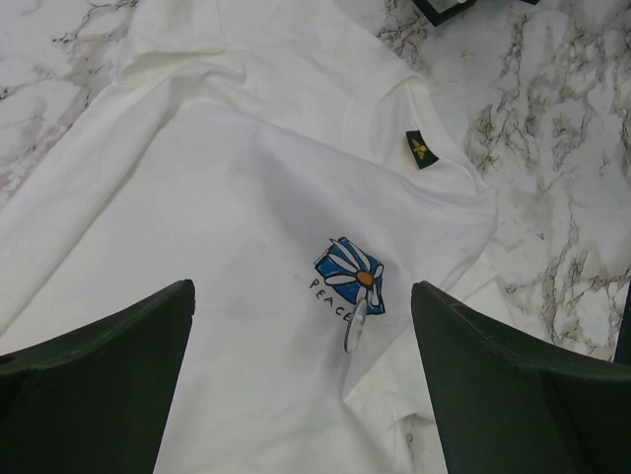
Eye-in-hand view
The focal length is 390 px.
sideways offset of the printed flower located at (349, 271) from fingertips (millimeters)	right: 33
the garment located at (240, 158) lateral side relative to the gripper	left
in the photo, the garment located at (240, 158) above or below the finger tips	above
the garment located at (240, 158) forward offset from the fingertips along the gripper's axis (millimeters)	202
